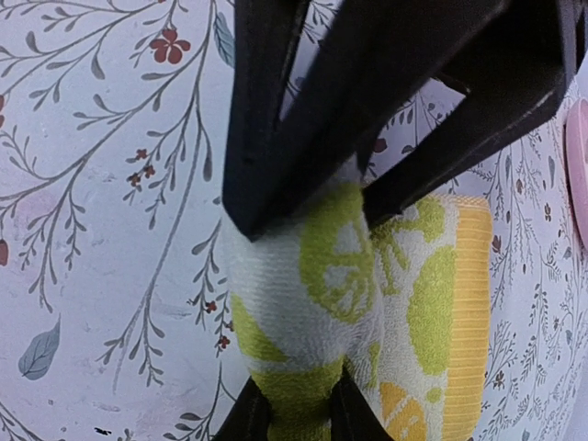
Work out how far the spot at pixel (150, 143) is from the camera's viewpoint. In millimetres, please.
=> About 93 mm.
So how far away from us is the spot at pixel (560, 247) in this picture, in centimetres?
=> About 21.7 cm.
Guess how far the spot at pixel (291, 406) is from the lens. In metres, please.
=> It's about 0.069 m away.
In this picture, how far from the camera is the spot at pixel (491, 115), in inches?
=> Around 2.6 in.
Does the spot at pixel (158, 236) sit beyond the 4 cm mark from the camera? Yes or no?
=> Yes
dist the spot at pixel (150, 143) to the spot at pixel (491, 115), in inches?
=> roughly 4.0 in
